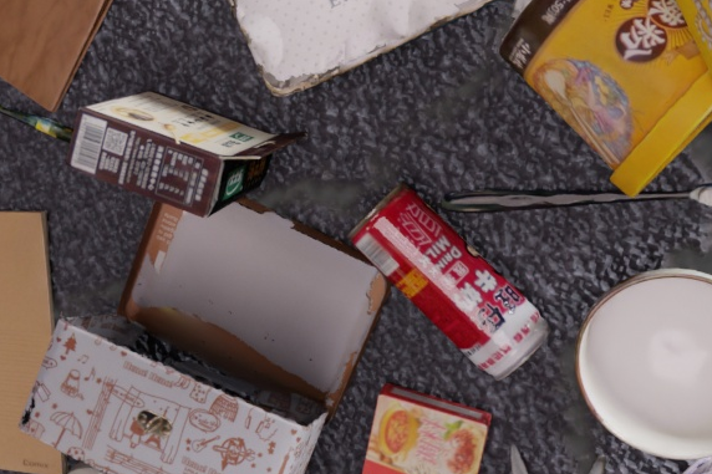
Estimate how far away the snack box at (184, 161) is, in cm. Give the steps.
Edge pixels: (75, 124), (264, 178)
Real size ≈ 13.1 cm
Size in the image = √((264 - 75)² + (178 - 124)²) = 197 px
Focal length ≈ 1140 px
Depth = focal length · real size / size in the image = 1140 · 13.1 / 197 = 75.8 cm
